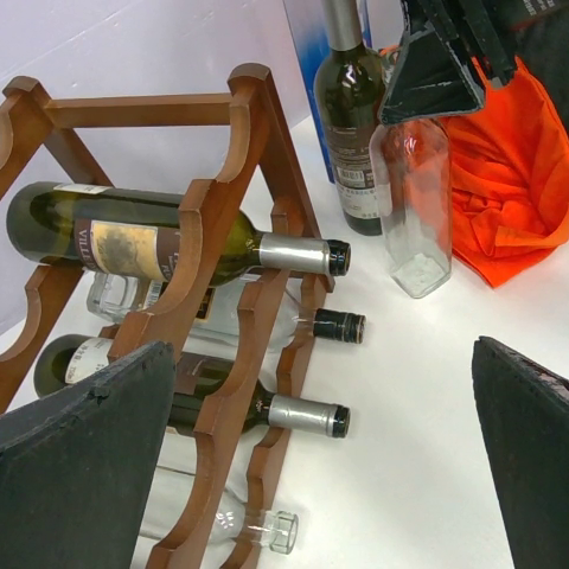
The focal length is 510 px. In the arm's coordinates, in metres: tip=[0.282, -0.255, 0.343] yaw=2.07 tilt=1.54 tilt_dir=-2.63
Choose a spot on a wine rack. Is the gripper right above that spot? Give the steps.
Wine rack: at (38, 119)
Where the gripper would land: (409, 555)
Gap right in the image ≈ -0.258 m
Gap up in the image ≈ 0.295 m
Image right, in the arm's axes = (cos(yaw), sin(yaw)) = (cos(2.07), sin(2.07)) = (-0.479, 0.878)
Image up, in the arm's axes = (-sin(yaw), cos(yaw)) = (-0.878, -0.479)
Move = gap right × image right + gap up × image up = -0.258 × (-0.479, 0.878) + 0.295 × (-0.878, -0.479) = (-0.135, -0.368) m
Goal = tip + move = (0.282, -0.255) + (-0.135, -0.368) = (0.147, -0.623) m
Length of the move = √((-0.135)² + (-0.368)²) = 0.392 m
Lined up (within 0.02 m)? 0.392 ≥ 0.02, so no
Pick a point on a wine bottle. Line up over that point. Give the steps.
Wine bottle: at (350, 88)
Where the gripper would land: (409, 555)
Gap right in the image ≈ -0.001 m
Gap up in the image ≈ 0.336 m
Image right, in the arm's axes = (cos(yaw), sin(yaw)) = (cos(2.07), sin(2.07)) = (-0.479, 0.878)
Image up, in the arm's axes = (-sin(yaw), cos(yaw)) = (-0.878, -0.479)
Move = gap right × image right + gap up × image up = -0.001 × (-0.479, 0.878) + 0.336 × (-0.878, -0.479) = (-0.295, -0.162) m
Goal = tip + move = (0.282, -0.255) + (-0.295, -0.162) = (-0.013, -0.417) m
Length of the move = √((-0.295)² + (-0.162)²) = 0.337 m
Lined up before the move (within 0.02 m)? 0.337 ≥ 0.02, so no
